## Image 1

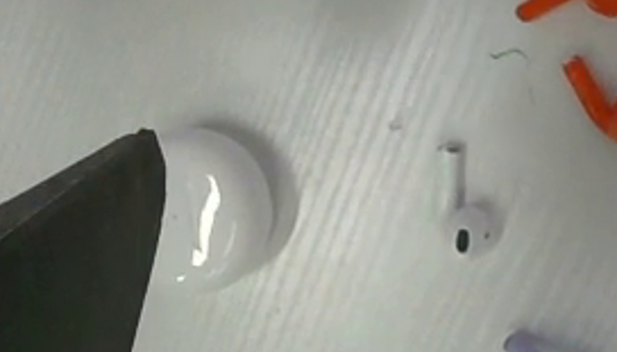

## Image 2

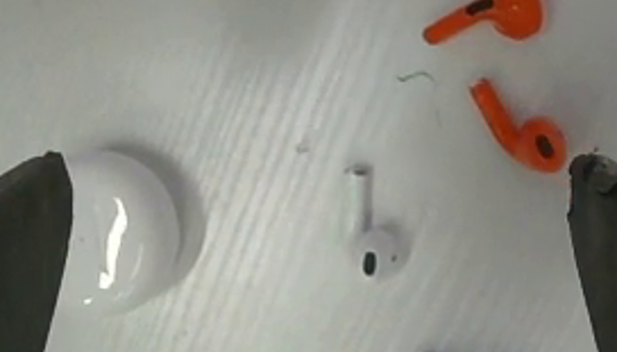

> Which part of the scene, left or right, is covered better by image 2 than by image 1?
right
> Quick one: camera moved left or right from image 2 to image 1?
left
